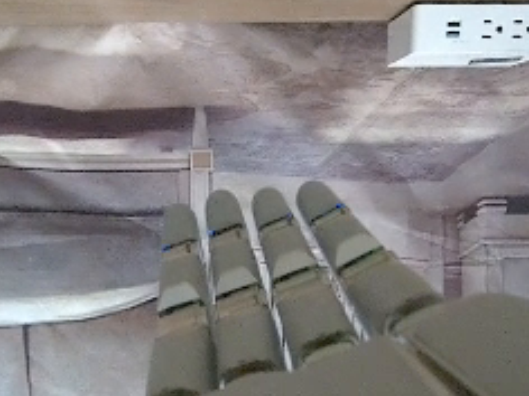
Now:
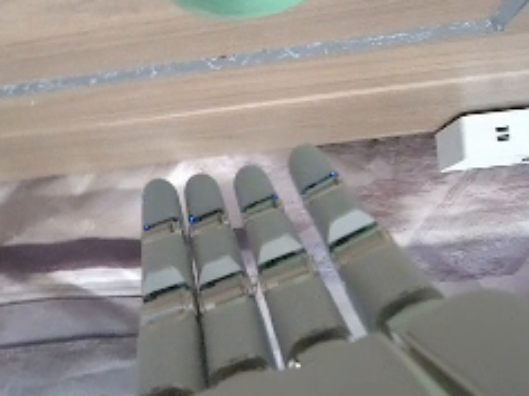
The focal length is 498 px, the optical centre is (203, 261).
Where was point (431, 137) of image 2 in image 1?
[384, 27]
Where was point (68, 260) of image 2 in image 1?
out of view
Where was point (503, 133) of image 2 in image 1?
[454, 28]
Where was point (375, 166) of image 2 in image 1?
[322, 53]
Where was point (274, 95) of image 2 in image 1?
out of view
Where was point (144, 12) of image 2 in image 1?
out of view
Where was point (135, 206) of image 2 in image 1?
[63, 71]
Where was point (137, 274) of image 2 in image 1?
[64, 147]
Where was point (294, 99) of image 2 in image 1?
out of view
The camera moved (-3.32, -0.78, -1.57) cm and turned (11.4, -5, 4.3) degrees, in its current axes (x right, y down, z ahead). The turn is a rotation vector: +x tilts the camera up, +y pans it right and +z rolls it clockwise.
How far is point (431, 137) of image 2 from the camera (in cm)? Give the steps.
In image 1: (384, 27)
Lens distortion: small, but non-square pixels can throw off triangulation
Depth by eye: about 59.0 cm
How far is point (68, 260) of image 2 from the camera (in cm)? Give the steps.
In image 1: out of view, so can't triangulate
Depth by eye: about 60.9 cm
